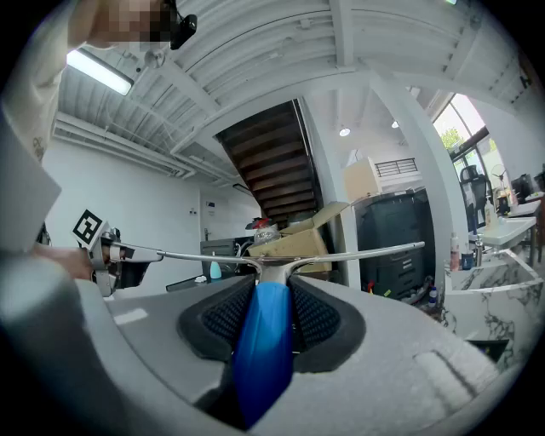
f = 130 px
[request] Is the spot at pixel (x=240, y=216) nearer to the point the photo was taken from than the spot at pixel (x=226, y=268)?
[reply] No.
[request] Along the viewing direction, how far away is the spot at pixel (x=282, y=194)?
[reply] Approx. 2.54 metres.
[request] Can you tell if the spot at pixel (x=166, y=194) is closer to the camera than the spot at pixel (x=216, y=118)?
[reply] No.
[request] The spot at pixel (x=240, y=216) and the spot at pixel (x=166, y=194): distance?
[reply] Approx. 2.28 metres.
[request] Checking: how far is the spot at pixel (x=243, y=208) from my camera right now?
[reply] Approx. 4.22 metres.
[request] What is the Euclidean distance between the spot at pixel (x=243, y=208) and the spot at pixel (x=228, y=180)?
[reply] Approx. 1.30 metres.
